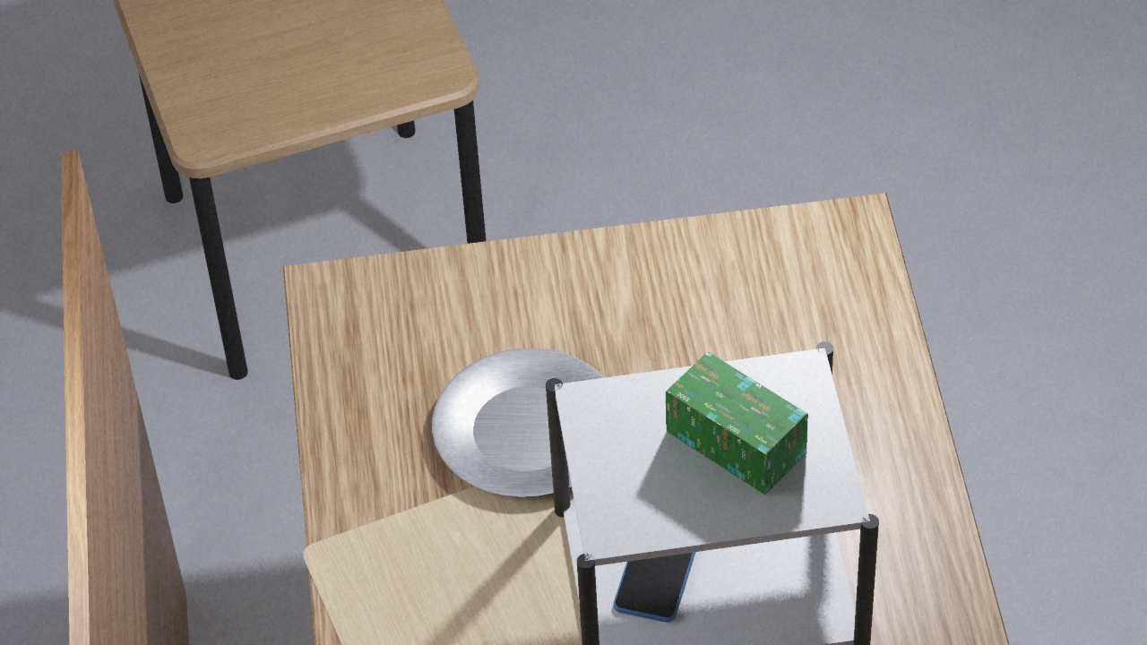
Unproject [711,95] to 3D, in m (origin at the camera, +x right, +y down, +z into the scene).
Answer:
(0.220, -0.361, 4.615)

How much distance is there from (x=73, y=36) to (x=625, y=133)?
93.8 cm

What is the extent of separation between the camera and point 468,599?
3.19 m

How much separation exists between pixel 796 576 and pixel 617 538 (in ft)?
0.99

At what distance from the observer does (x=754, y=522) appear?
2.96 meters

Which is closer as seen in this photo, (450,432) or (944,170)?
(450,432)

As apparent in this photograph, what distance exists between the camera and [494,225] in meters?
4.45

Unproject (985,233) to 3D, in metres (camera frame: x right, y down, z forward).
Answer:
(0.625, -0.135, 4.402)

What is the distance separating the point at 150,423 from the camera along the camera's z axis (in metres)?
4.22

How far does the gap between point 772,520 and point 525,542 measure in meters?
0.38

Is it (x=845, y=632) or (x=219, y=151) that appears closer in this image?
(x=845, y=632)

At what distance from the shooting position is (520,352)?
339.4 cm

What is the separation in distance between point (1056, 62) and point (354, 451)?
5.738 feet

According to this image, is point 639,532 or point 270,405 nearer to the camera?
point 639,532

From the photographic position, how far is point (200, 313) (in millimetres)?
4359

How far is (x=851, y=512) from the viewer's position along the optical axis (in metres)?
2.97

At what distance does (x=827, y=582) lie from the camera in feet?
10.41
